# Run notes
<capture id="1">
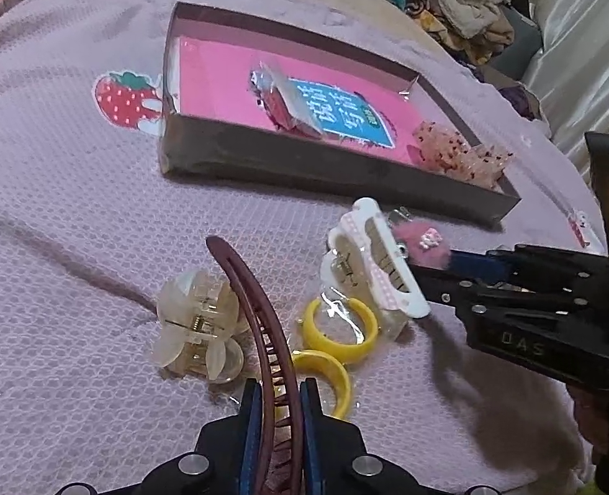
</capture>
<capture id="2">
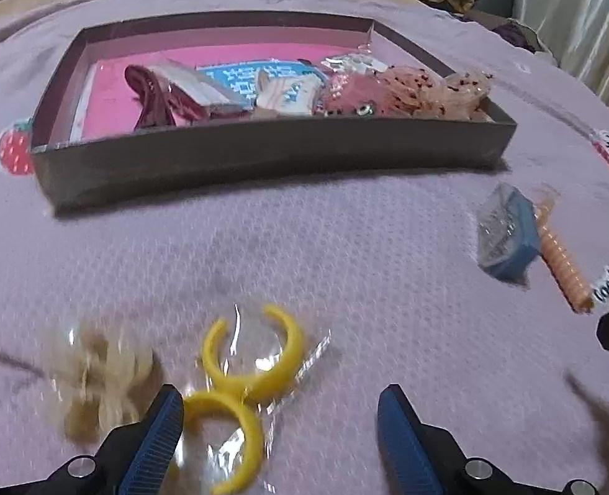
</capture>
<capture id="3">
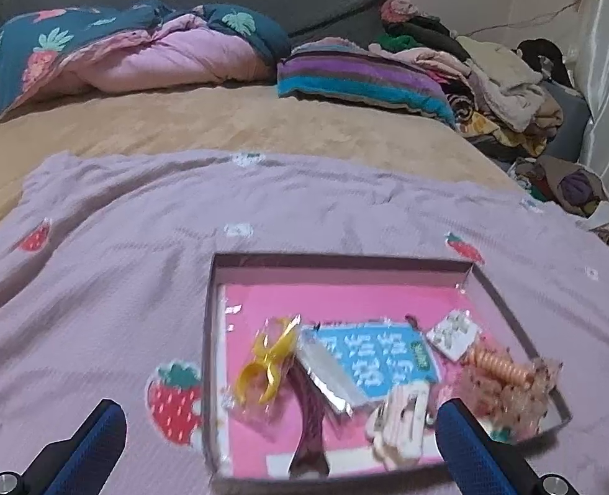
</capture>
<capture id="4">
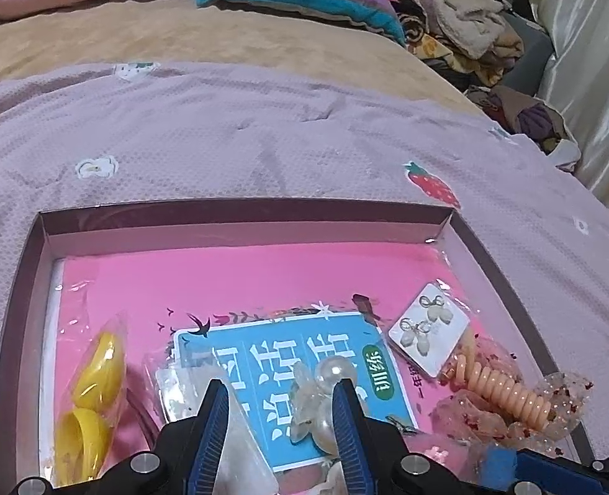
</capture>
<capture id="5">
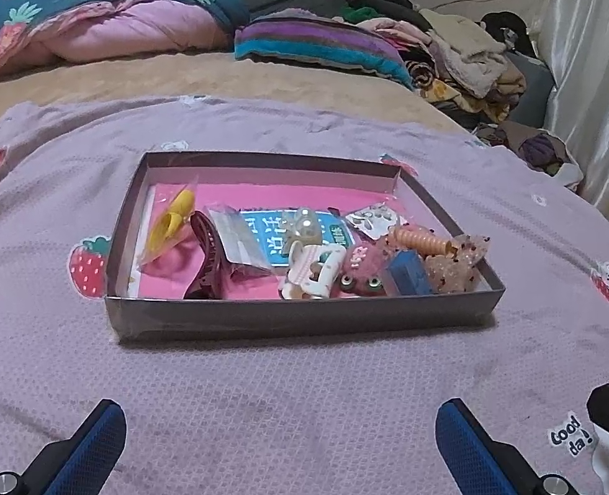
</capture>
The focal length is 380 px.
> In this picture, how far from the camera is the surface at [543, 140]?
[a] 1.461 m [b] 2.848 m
[a]
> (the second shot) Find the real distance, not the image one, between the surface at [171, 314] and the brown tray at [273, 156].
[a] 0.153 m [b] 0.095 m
[b]
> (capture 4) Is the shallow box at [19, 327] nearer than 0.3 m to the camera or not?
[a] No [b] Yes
[b]
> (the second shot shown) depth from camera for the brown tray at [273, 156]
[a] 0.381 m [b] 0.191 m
[b]
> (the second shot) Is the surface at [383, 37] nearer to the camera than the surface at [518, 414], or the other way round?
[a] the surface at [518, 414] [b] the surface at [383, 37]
[a]
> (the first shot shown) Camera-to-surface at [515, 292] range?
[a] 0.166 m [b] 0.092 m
[a]
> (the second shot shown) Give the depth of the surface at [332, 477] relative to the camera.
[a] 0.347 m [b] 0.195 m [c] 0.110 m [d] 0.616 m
[c]
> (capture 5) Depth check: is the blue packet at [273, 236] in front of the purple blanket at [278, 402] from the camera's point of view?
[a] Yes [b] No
[b]
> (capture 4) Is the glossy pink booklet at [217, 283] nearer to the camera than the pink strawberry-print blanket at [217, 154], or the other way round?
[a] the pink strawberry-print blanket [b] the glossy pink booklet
[b]
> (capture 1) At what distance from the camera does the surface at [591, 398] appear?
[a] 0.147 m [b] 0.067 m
[a]
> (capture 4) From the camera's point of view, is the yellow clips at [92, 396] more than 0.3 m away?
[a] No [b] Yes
[a]
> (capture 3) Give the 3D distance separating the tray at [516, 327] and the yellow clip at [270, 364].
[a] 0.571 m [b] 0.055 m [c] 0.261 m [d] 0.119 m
[c]
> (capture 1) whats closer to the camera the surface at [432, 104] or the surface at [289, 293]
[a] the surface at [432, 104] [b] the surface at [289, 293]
[b]
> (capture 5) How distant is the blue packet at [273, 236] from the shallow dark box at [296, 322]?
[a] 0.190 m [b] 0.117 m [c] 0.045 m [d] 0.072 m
[b]
